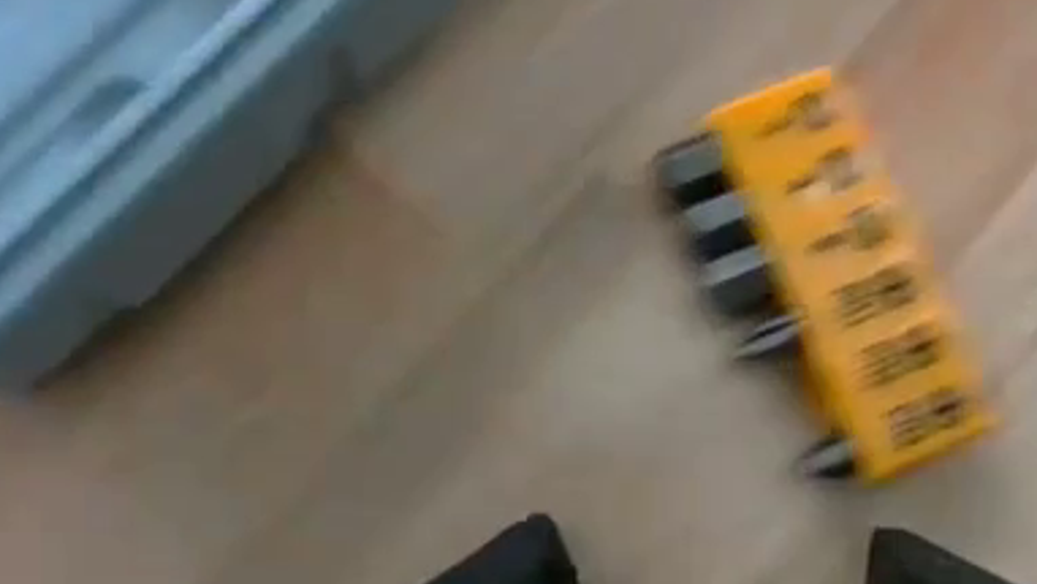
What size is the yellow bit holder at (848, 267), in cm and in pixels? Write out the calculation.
Physical span ≈ 4.9 cm
Edge pixels: (736, 101), (908, 470)
Span in pixels = √((908 - 736)² + (470 - 101)²) = 407 px
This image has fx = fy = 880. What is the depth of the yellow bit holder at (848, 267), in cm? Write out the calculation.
Distance from the camera = focal length × physical span / span in pixels = 880 × 4.9 / 407 = 10.6 cm
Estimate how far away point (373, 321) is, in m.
0.11
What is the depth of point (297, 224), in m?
0.11
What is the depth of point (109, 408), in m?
0.10
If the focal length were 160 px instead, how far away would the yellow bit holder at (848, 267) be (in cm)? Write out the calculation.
Distance from the camera = focal length × physical span / span in pixels = 160 × 4.9 / 407 = 1.9 cm
